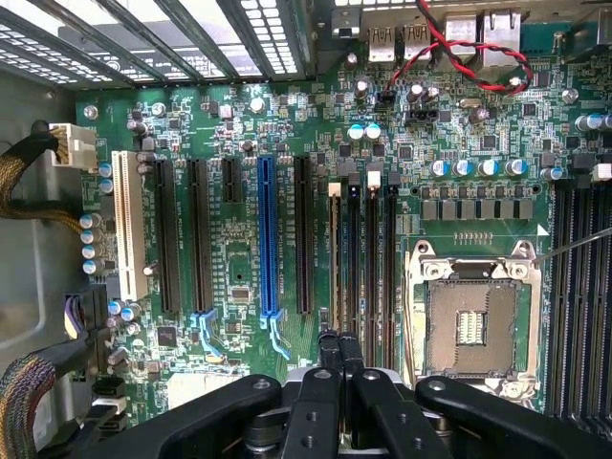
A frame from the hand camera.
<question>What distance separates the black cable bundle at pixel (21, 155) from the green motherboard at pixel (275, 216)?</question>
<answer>About 12.2 cm.</answer>
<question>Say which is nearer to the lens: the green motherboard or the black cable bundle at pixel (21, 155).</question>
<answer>The black cable bundle.</answer>
